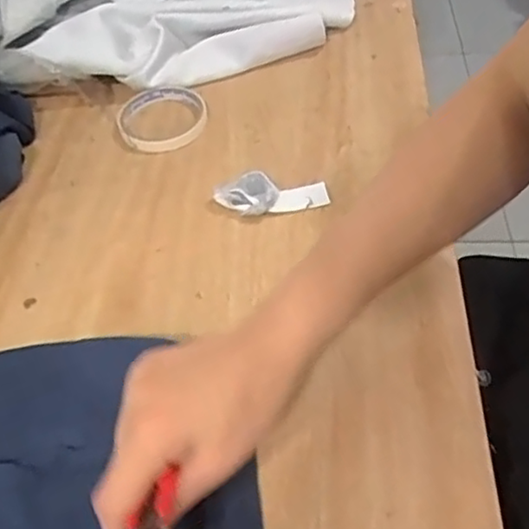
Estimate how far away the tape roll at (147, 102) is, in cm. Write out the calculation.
Edge pixels: (116, 120), (207, 120)
Physical span ~ 9.1 cm
Span in pixels = 207 - 116 = 91 px
Focal length ~ 650 px
Distance = focal length * physical span / span in pixels = 650 * 9.1 / 91 = 65.0 cm
